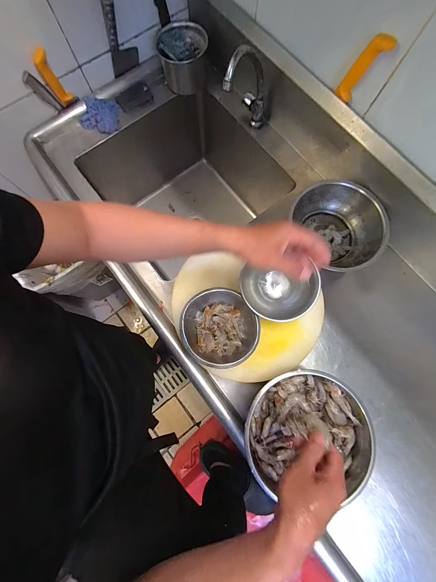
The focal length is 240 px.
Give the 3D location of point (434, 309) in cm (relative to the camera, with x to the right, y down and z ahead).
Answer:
(62.1, 5.4, 68.2)

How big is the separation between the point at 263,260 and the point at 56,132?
0.816m

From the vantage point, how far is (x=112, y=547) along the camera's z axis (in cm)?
38.1

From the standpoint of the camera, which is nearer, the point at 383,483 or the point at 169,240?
the point at 169,240

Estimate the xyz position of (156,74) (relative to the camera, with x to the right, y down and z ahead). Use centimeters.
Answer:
(-20.1, -70.3, 77.5)

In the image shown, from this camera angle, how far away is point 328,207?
67.4 centimetres

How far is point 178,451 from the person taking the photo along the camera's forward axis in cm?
119.8

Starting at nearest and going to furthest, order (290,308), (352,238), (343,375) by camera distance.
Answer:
(290,308) < (343,375) < (352,238)

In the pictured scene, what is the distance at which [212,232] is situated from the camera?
14.16 inches

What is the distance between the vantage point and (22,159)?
0.734 meters

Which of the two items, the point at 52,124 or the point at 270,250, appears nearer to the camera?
the point at 270,250

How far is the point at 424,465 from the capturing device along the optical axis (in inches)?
21.96

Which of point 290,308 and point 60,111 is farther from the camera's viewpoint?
point 60,111

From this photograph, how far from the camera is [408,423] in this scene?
0.578 metres

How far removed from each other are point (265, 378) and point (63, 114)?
3.127 ft

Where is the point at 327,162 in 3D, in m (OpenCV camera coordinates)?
(0.315, -0.368, 0.685)

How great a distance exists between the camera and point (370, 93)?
50.8 centimetres

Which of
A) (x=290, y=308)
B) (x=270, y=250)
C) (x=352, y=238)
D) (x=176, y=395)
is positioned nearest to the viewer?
(x=270, y=250)

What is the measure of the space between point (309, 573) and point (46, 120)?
5.220 ft

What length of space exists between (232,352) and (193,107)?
801 mm

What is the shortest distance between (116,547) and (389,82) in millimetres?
980

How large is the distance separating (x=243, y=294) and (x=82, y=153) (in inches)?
26.72

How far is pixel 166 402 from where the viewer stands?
1321 millimetres
